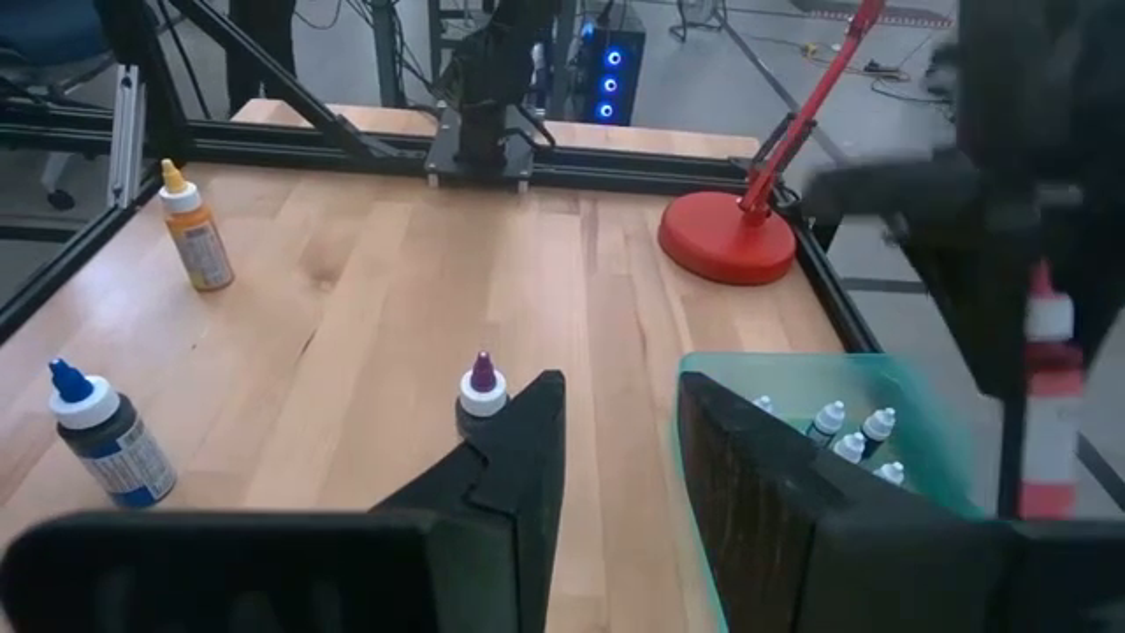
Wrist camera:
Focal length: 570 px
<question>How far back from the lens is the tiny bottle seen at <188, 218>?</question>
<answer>Estimated at 469 millimeters.</answer>
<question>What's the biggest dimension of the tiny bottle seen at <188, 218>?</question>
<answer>118 millimeters, roughly.</answer>
